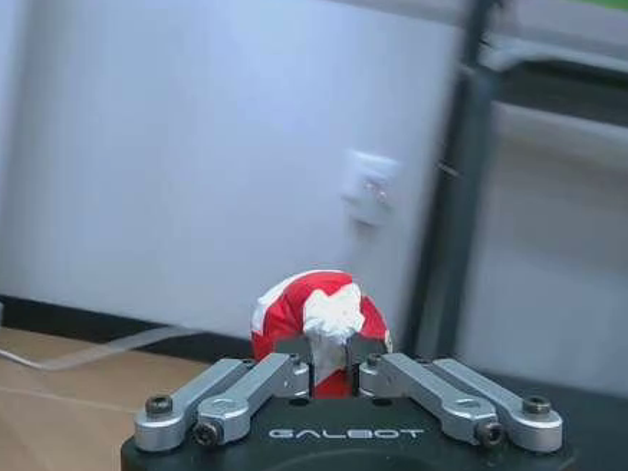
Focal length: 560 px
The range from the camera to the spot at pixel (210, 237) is 103.9 cm.
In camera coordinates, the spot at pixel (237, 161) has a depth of 102.3 cm.
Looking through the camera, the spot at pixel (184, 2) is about 97.8 cm away.
